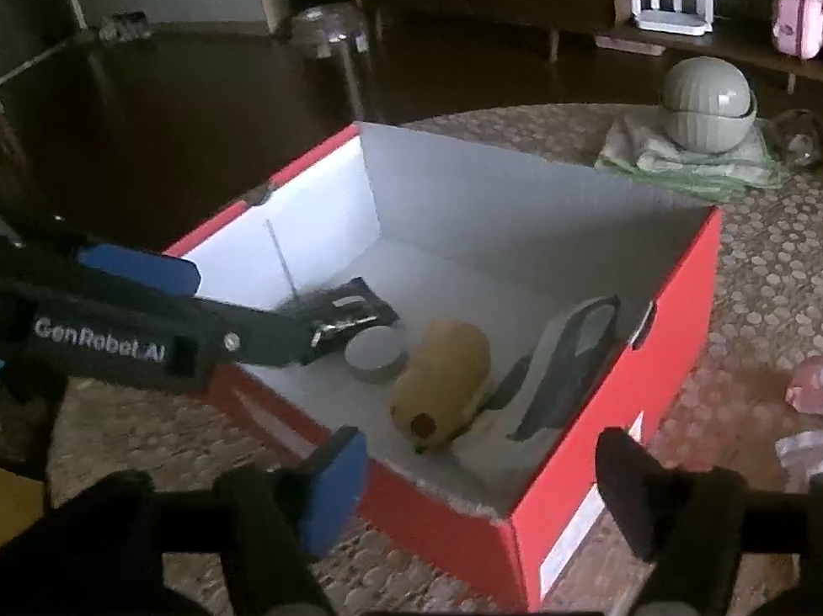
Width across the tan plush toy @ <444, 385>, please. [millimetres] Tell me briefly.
Width-wise, the tan plush toy @ <444, 385> comes in at 46 millimetres.
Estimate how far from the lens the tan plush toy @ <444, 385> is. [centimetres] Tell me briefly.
The camera is separated from the tan plush toy @ <444, 385> by 33.6 centimetres.
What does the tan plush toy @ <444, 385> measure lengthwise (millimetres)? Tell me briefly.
End to end, the tan plush toy @ <444, 385> spans about 74 millimetres.
